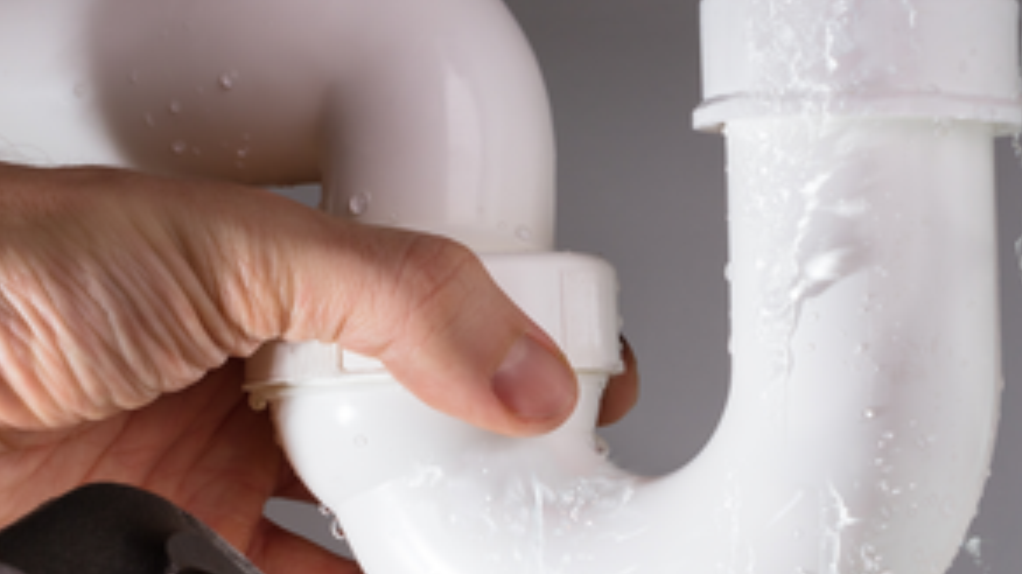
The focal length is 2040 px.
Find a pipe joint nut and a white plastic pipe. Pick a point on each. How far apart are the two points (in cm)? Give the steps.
Pipe joint nut: at (862, 50), depth ≈ 31.8 cm
White plastic pipe: at (173, 57), depth ≈ 38.0 cm
Gap in the image plane ≈ 12.0 cm
Depth gap = 38.0 - 31.8 = 6.2 cm
Straight-line distance = sqrt(gap in the image plane^2 + depth gap^2) = sqrt(12.0^2 + 6.2^2) = 13.5 cm
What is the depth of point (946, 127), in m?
0.326
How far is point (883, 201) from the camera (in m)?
0.324
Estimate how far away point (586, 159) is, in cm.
49.9
